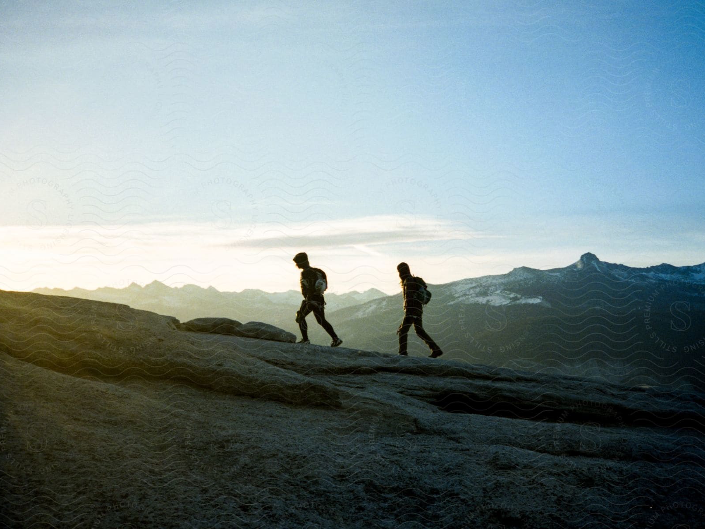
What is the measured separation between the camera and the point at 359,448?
10216mm

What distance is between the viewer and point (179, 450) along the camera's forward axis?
934 cm

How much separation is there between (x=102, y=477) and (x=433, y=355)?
1334cm

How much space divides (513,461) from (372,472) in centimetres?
285

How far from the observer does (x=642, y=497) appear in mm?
9275

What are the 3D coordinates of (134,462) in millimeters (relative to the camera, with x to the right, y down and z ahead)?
(-3642, 3304, 8704)

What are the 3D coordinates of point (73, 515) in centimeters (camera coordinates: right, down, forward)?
(-393, 354, 736)

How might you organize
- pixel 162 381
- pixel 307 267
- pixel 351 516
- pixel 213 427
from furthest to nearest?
pixel 307 267 > pixel 162 381 > pixel 213 427 > pixel 351 516

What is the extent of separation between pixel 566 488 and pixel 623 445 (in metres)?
3.19

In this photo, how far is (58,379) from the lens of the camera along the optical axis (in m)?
11.0

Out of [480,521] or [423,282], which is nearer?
[480,521]

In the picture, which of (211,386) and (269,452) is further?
(211,386)

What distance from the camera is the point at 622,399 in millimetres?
16339

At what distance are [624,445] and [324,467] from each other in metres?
6.93

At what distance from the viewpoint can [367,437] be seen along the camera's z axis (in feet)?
35.7

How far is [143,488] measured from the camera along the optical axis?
8.11 m

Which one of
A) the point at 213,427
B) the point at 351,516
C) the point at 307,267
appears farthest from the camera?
the point at 307,267

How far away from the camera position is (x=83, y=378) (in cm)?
1205

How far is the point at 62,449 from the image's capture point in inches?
340

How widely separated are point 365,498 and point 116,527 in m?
3.78

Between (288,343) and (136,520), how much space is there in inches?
411

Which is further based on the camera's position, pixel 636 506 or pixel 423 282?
pixel 423 282

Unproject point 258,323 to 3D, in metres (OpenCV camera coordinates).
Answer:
(-3.60, 2.28, 19.92)
